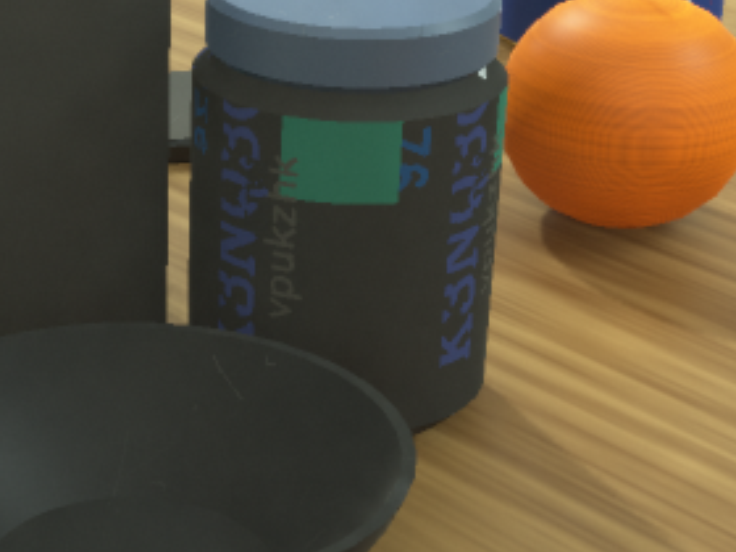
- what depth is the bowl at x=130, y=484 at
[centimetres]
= 47.0
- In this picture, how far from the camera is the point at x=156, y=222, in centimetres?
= 51.5
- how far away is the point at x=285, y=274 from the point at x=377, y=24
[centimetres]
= 6.1
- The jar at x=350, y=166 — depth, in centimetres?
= 47.0
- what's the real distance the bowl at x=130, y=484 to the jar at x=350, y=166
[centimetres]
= 8.7
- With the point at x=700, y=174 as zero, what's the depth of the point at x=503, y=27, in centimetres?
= 18.5
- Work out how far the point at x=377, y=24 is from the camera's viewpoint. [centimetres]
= 46.5
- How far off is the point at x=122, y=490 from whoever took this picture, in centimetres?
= 46.9
